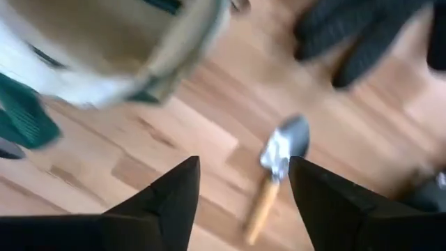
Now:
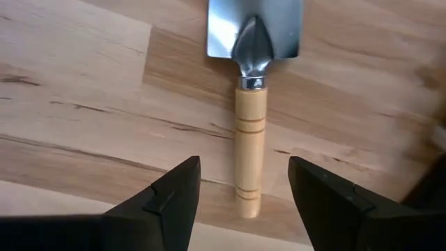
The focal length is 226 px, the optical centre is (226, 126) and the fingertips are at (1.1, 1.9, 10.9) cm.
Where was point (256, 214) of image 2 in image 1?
[254, 242]
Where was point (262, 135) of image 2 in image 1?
[270, 204]
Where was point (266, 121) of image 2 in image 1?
[275, 198]
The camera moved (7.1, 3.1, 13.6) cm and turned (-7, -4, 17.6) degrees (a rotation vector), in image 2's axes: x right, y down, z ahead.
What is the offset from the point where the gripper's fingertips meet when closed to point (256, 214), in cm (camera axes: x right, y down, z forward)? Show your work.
Match in image 1: (254, 242)
Lens distortion: small
With the camera's turn undone = (254, 242) rotated by (7, 4, -17.6) degrees = (297, 195)
Disparity in x = 297 − 256 = 41 px
Pixels from centre = 297 − 226 = 71 px
Depth = (focal length × move right − pixels from centre × move ahead) / disparity = (226 × 7.1 − 71 × 13.6) / 41 = (1604.6 − 965.6) / 41 = 639 / 41 = 15.6 cm
Right of the camera = (x − centre x) × depth / focal length = (256 − 226) × 15.6 / 226 = 2.1 cm
Down from the camera = (y − centre y) × depth / focal length = (214 − 126) × 15.6 / 226 = 6.1 cm
From the fingertips = (right, down, depth) − fingertips = (2.1, 6.1, 15.6) − (1.1, 1.9, 10.9) = (1.0, 4.2, 4.7) cm
Between the fingers? no
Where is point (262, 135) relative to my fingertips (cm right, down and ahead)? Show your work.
Match in image 1: (270, 204)
Lens distortion: small
With the camera's turn undone = (270, 204) rotated by (7, 4, -17.6) degrees = (302, 157)
Disparity in x = 302 − 262 = 40 px
Pixels from centre = 302 − 226 = 76 px
Depth = (focal length × move right − pixels from centre × move ahead) / disparity = (226 × 7.1 − 76 × 13.6) / 40 = (1604.6 − 1033.6) / 40 = 571 / 40 = 14.3 cm
Right of the camera = (x − centre x) × depth / focal length = (262 − 226) × 14.3 / 226 = 2.3 cm
Down from the camera = (y − centre y) × depth / focal length = (135 − 126) × 14.3 / 226 = 0.6 cm
From the fingertips = (right, down, depth) − fingertips = (2.3, 0.6, 14.3) − (1.1, 1.9, 10.9) = (1.2, -1.3, 3.4) cm
Between the fingers? no
